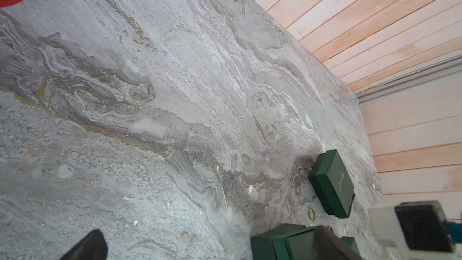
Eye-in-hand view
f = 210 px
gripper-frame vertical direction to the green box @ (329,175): down
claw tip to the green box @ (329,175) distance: 34.2 cm
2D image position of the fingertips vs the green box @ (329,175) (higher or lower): lower
